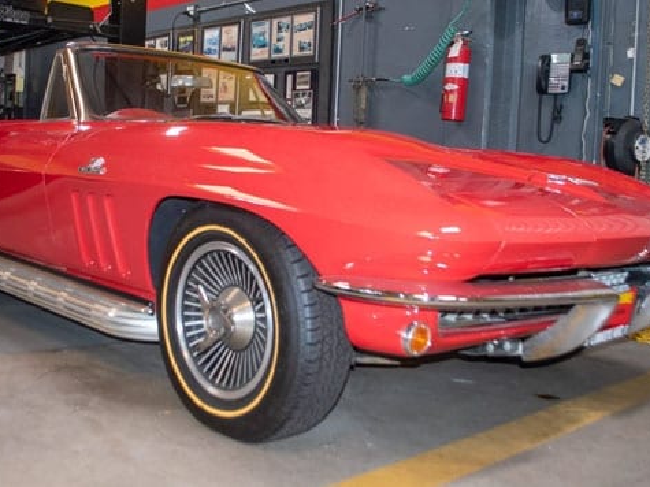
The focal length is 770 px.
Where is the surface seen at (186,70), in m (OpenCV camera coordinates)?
(-0.72, -0.90, 3.98)

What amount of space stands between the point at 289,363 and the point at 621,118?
3.46m

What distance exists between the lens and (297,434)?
8.15 ft

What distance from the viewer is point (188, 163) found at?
2619 mm

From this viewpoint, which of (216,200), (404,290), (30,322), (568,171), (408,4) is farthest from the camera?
(408,4)

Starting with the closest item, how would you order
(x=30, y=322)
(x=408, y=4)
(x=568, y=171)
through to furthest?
(x=568, y=171), (x=30, y=322), (x=408, y=4)

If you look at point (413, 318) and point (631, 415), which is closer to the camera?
point (413, 318)

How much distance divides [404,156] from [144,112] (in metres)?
1.49

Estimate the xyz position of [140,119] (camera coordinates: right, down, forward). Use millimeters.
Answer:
(-810, -543, 3350)

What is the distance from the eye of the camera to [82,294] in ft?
10.2

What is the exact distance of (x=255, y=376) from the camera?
2.50 metres

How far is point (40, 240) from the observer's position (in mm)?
3457

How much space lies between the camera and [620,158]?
4.66 meters

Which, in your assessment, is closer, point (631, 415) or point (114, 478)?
point (114, 478)

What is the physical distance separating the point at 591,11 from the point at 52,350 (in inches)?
157

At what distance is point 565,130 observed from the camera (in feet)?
17.6

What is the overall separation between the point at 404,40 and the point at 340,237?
449cm

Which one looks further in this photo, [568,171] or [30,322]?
[30,322]

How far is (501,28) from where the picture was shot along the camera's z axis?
564 centimetres

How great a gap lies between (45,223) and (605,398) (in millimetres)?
2552

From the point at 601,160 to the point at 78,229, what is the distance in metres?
3.37

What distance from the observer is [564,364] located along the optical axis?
3890 millimetres

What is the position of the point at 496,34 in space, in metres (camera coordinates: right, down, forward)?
(1.23, -1.51, 5.61)
